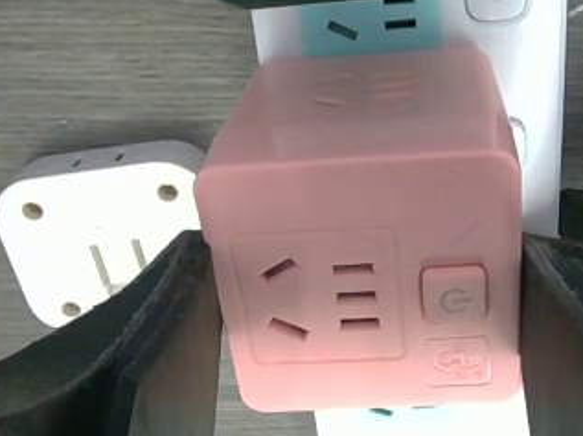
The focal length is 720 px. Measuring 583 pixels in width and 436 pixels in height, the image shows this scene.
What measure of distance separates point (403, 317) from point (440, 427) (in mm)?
108

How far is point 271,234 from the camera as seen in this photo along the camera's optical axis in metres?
0.134

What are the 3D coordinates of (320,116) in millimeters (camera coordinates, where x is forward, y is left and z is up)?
(142, -6, 20)

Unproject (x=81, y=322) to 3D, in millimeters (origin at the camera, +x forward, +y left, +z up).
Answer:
(102, 27, -14)

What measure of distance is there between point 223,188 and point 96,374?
55mm

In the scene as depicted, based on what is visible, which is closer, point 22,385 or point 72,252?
point 22,385

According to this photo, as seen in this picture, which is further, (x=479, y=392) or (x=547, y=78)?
(x=547, y=78)

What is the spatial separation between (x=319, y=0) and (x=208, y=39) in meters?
0.098

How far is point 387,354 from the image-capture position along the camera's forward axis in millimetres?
144

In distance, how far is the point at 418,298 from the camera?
137mm

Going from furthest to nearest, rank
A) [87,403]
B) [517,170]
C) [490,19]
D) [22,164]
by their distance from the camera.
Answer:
[22,164], [490,19], [517,170], [87,403]

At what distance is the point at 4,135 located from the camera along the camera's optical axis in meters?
0.227

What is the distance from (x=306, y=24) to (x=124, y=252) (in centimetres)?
9.4

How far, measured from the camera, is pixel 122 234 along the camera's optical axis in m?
0.224

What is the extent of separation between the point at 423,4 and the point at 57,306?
0.482 feet

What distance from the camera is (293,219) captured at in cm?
13.2

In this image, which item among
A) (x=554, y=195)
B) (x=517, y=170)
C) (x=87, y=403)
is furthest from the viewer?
(x=554, y=195)

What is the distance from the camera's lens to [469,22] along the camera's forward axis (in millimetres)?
169

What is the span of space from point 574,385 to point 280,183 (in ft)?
0.197

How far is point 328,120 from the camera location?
140 mm

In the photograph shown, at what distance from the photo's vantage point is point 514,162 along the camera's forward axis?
0.122 m

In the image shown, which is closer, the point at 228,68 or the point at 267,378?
the point at 267,378

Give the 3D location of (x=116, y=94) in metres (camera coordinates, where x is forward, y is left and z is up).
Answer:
(0.219, 0.051, 0.036)
